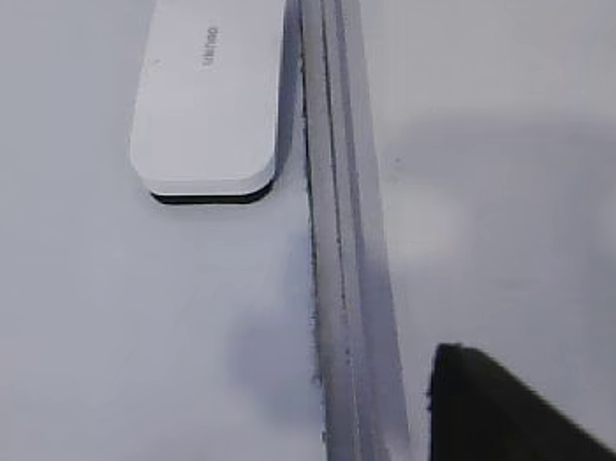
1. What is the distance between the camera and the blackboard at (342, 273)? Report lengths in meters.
~0.334 m
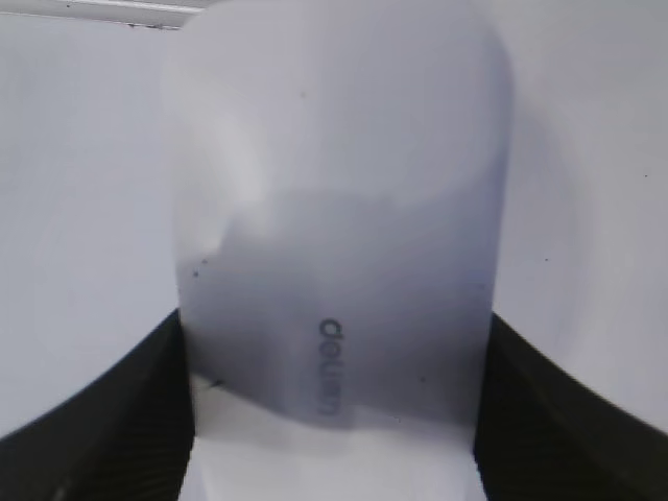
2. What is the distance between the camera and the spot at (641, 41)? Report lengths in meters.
~0.356 m
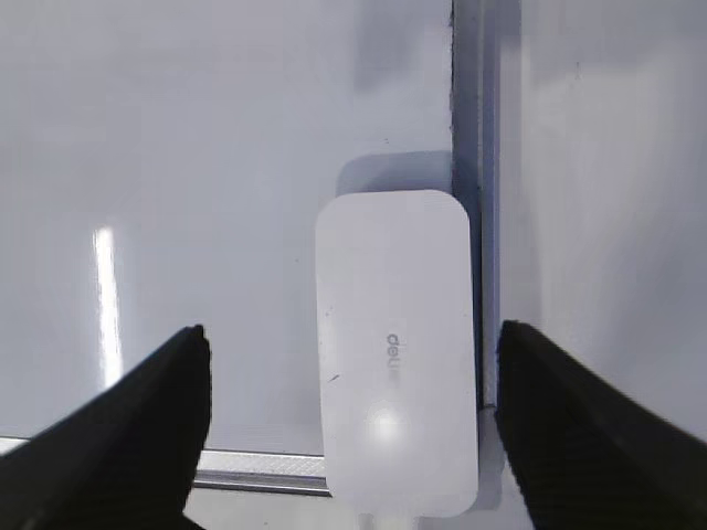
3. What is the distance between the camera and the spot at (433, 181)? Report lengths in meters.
~0.233 m
